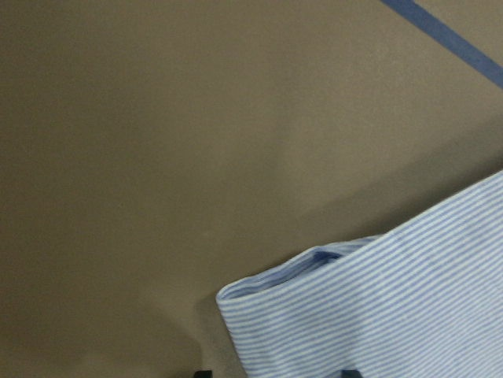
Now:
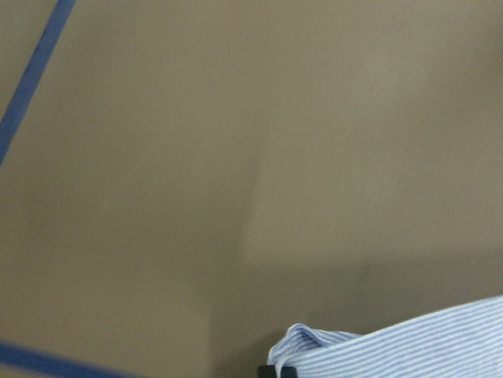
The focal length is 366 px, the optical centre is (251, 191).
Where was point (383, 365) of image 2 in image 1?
moved
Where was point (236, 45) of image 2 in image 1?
out of view
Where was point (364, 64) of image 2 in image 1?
out of view
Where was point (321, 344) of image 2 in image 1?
moved
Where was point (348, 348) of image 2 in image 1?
moved
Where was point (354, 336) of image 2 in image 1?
moved
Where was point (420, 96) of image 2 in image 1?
out of view
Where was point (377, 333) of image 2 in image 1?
moved
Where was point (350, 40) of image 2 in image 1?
out of view
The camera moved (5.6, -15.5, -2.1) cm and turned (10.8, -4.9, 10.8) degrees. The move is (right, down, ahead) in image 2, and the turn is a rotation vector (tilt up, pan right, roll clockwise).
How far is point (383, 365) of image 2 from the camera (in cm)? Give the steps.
Match in image 1: it moved, so can't triangulate
Estimated depth: about 18.2 cm
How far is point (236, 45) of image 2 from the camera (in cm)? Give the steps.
Match in image 1: out of view, so can't triangulate
Estimated depth: about 23.2 cm
